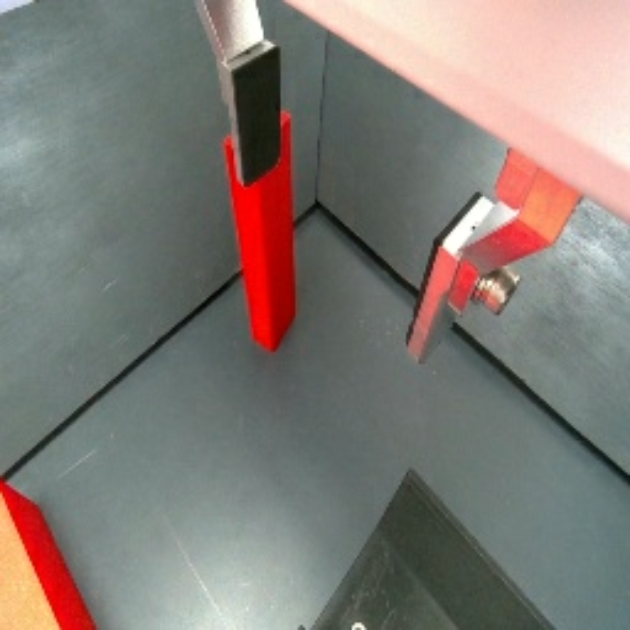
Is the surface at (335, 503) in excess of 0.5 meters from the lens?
Nope.
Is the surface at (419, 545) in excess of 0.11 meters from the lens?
Yep.
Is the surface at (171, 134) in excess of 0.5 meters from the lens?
Nope.
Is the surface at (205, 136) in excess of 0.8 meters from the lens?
Nope.
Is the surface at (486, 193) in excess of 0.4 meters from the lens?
Nope.
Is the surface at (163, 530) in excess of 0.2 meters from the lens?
Yep.
